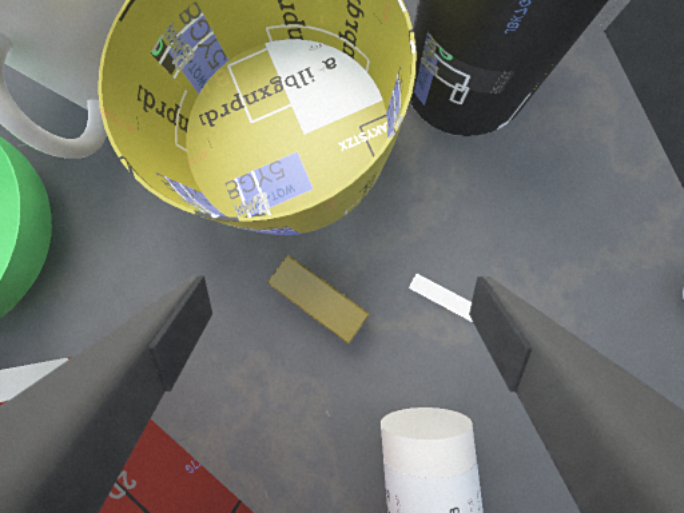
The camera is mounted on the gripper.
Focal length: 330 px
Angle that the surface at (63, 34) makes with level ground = 86 deg
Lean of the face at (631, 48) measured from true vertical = 0 deg
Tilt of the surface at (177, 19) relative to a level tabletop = 84 deg
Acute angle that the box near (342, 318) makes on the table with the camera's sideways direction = 36 deg
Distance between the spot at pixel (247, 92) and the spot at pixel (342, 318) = 15 cm
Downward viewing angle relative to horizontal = 81 deg
